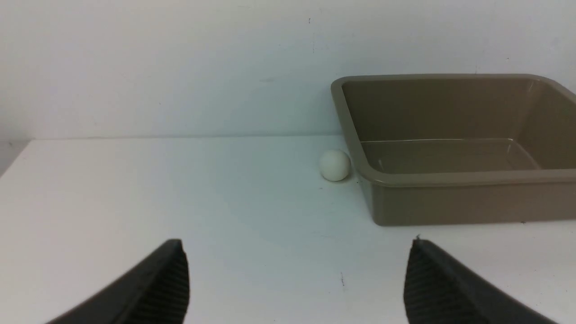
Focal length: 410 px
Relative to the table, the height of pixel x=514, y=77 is 4 in.
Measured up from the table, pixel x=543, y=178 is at 4 in.
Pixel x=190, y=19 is 7 in above the table.
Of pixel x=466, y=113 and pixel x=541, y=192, pixel x=541, y=192 is higher.
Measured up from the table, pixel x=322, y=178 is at 0 in.
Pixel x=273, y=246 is 0 in above the table.
